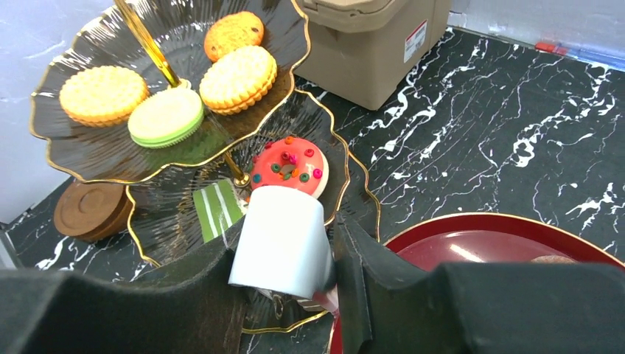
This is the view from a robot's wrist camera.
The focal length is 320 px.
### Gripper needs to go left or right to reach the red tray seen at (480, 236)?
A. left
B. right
B.

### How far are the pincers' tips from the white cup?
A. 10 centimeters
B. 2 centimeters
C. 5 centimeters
C.

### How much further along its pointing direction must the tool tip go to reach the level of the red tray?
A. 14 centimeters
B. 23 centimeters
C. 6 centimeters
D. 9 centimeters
D.

